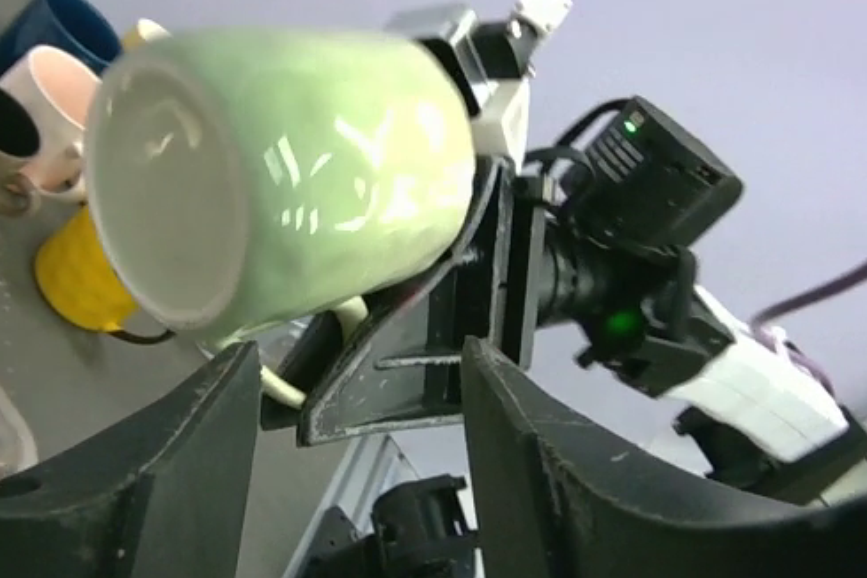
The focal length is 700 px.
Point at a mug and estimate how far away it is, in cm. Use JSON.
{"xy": [279, 172], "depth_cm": 16.1}
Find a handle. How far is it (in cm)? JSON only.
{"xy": [15, 199], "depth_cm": 45.7}
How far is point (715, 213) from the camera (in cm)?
32.1
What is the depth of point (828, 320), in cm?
73.2
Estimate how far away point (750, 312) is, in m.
0.745
